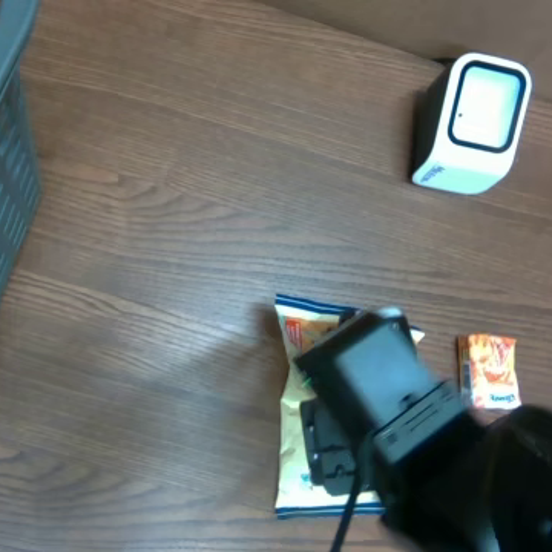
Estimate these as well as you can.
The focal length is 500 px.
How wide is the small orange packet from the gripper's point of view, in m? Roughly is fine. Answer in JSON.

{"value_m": 0.05}

